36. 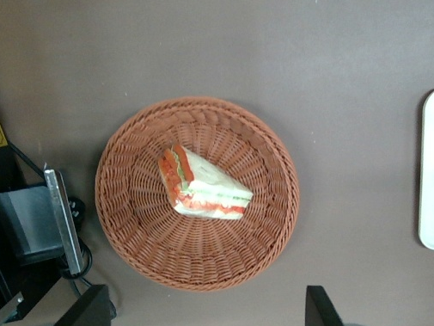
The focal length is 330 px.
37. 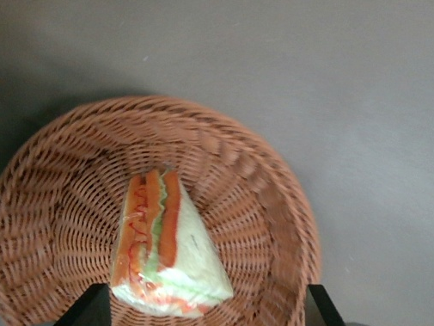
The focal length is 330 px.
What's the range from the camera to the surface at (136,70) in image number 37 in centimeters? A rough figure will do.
32 cm.
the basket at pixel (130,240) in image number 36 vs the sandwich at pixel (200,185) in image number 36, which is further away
The basket.
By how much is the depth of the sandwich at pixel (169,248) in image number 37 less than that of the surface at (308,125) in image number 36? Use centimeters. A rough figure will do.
29 cm.
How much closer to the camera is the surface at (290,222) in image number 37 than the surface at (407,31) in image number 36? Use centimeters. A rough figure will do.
19 cm.
